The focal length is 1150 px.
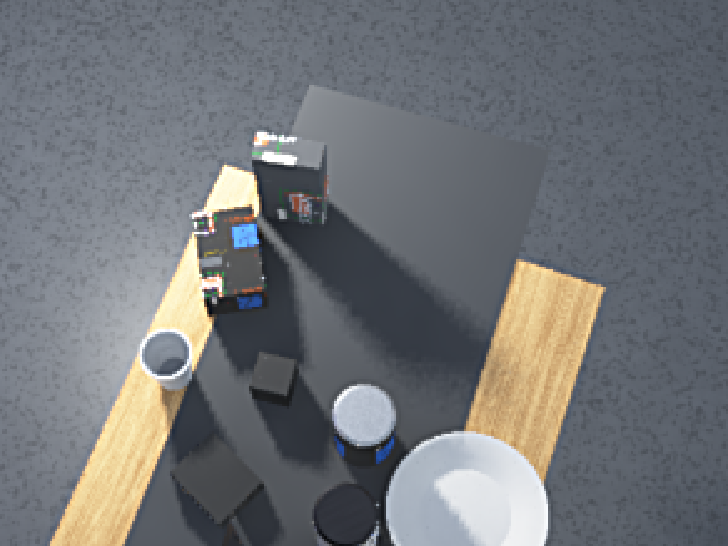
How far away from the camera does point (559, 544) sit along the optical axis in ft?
7.002

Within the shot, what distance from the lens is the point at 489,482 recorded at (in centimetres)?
140.6

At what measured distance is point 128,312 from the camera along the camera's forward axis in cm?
231.0

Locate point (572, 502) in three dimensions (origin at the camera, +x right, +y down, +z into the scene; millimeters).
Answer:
(385, 428, 2166)

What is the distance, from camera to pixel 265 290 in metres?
1.447

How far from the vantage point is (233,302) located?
4.810ft

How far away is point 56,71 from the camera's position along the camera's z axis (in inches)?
100.12

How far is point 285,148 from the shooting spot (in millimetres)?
1414

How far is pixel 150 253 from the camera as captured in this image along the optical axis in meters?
2.364

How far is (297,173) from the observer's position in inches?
55.99
